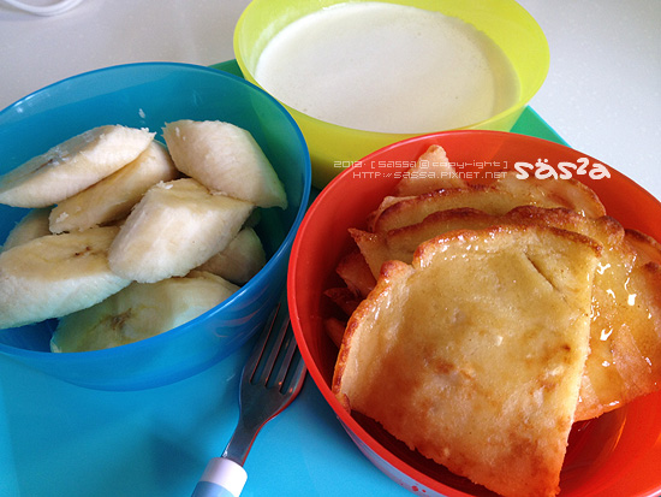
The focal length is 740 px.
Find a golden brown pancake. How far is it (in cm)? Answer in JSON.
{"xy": [489, 201], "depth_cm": 26.3}
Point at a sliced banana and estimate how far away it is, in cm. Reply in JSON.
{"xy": [140, 312], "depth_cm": 25.1}
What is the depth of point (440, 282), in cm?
23.2
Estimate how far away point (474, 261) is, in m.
0.234
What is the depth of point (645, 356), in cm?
23.4
